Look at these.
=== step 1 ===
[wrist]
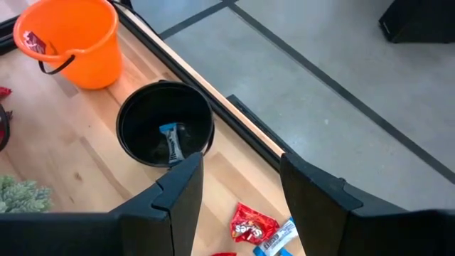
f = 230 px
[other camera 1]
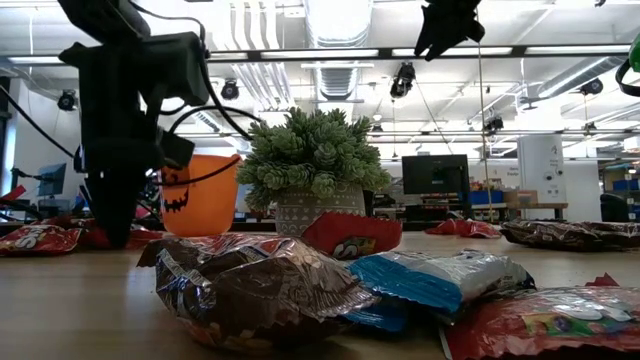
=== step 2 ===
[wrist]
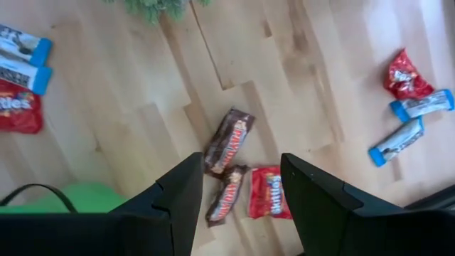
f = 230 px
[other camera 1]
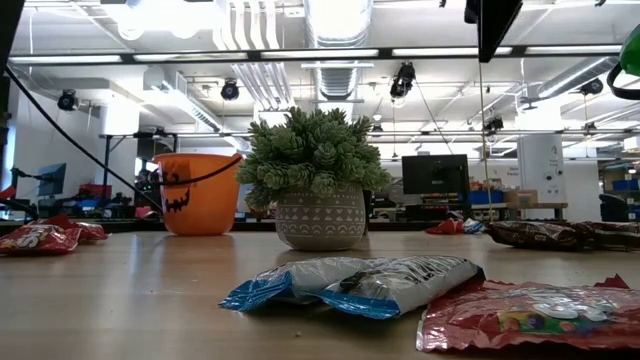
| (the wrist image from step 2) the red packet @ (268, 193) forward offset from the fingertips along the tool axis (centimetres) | 17.8 |
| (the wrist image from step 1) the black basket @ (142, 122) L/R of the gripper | left |
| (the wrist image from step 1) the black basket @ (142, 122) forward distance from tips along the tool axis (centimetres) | 29.5 |
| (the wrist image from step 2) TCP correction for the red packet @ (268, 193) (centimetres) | 4.9 right and 14.9 down |
